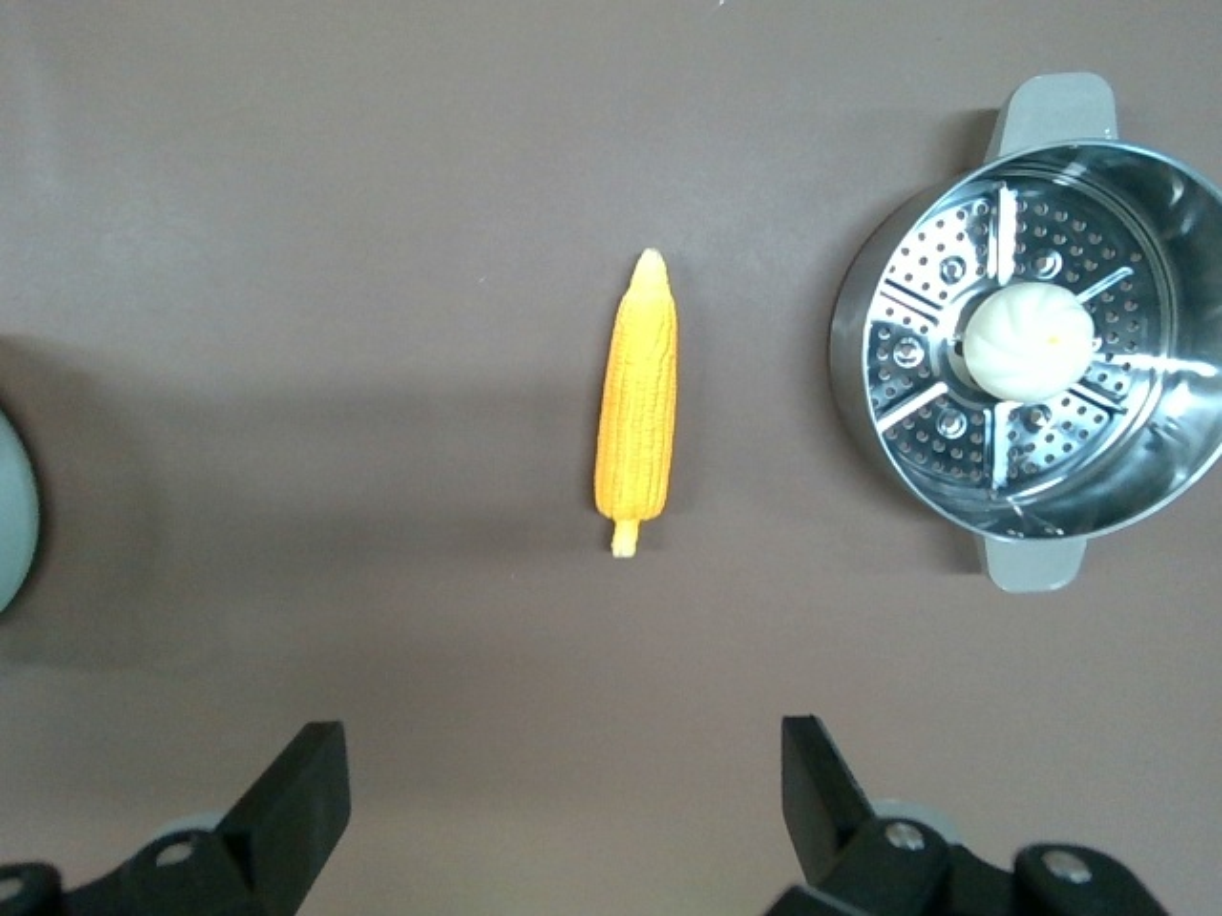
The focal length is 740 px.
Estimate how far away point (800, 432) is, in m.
0.52
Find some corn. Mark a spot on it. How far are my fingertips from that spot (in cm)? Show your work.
Where the fingertips would meet: at (566, 729), depth ~ 16.4 cm
Corn: at (642, 373), depth ~ 47.8 cm
Forward = object depth - fingertip depth = 47.8 - 16.4 = 31.4 cm
Right of the fingertips ~ 2.8 cm
Down from the fingertips ~ -11.7 cm
Total distance = sqrt(forward**2 + right**2 + down**2) = sqrt(31.4**2 + 2.8**2 + (-11.7)**2) = 33.6 cm
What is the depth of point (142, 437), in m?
0.53
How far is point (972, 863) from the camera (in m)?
0.11
